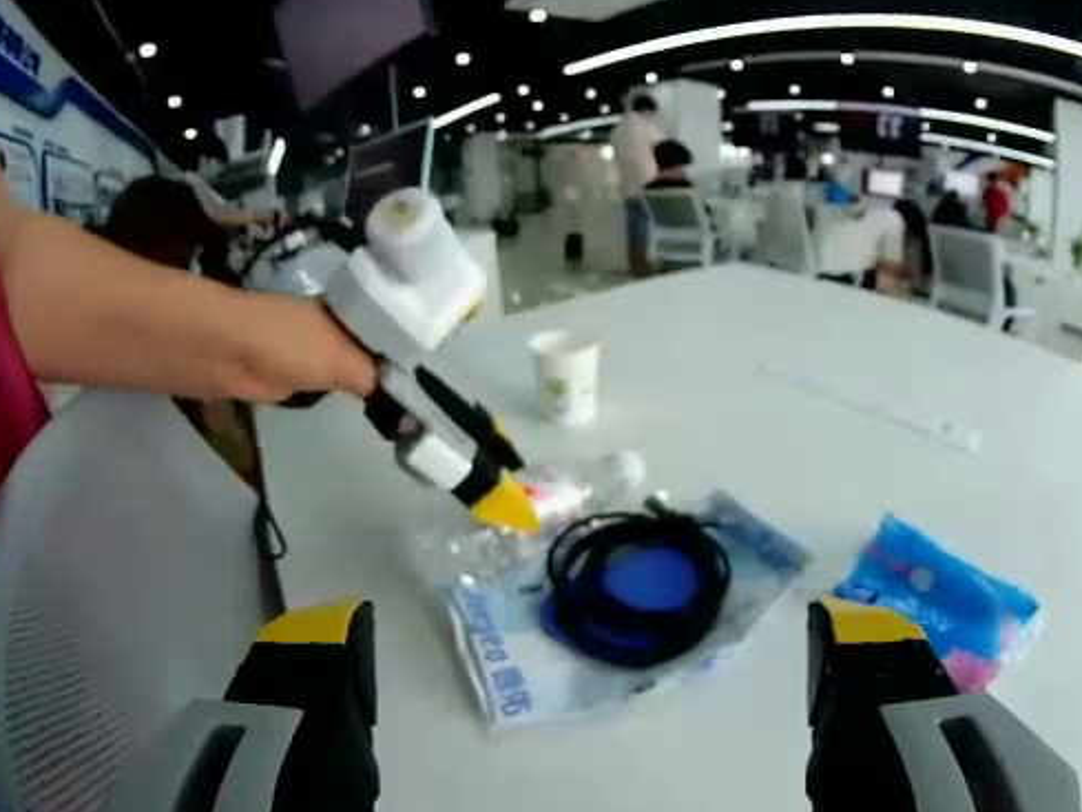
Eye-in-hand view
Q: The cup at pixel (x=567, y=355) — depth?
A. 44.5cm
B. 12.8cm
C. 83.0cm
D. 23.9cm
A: A
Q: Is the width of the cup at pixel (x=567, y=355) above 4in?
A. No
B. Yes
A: A
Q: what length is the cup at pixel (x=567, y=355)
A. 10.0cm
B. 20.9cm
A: A
